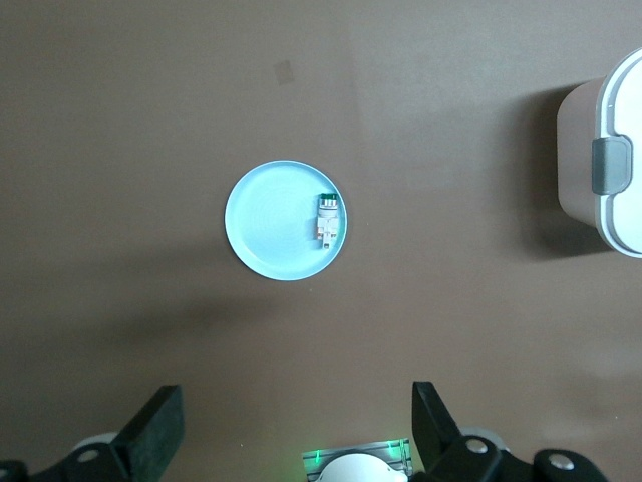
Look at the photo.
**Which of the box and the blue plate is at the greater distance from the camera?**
The blue plate.

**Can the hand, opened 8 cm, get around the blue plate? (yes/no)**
no

